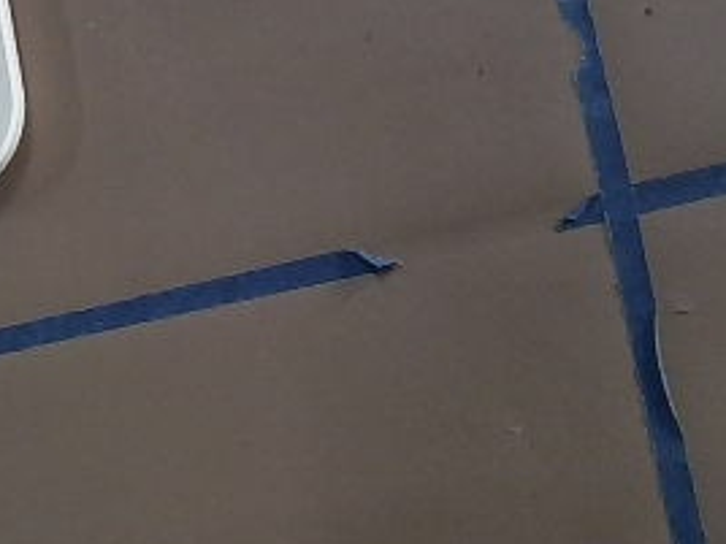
Q: How far off is the point at column 437, row 326 from whoever took this picture?
A. 27 cm B. 101 cm C. 42 cm D. 65 cm
A: C. 42 cm
Q: Check whether the distance from the camera to the point at column 494, row 366 exceeds 30 cm.
A. No B. Yes
A: B. Yes
Q: Need depth of the point at column 648, row 6 from the camera.
A. 80 cm B. 41 cm C. 11 cm D. 21 cm
A: B. 41 cm
Q: Work out how far the point at column 266, row 488 is from the camera's viewpoint.
A. 81 cm B. 23 cm C. 43 cm D. 12 cm
A: C. 43 cm
Q: Can you tell how far the point at column 716, row 47 is from the camera?
A. 148 cm B. 77 cm C. 40 cm D. 21 cm
A: C. 40 cm
